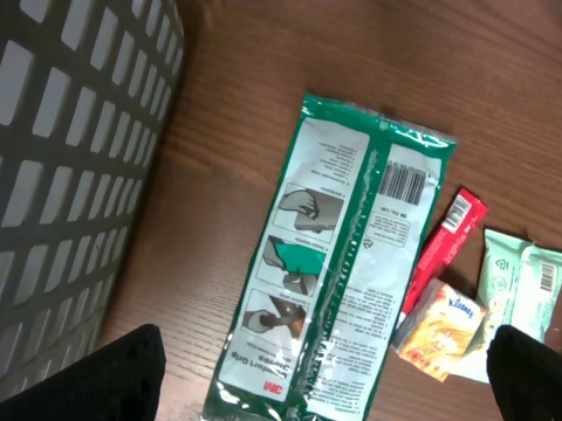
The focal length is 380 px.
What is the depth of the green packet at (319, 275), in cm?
32.1
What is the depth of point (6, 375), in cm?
17.1
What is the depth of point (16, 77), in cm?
12.1
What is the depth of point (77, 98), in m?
0.159
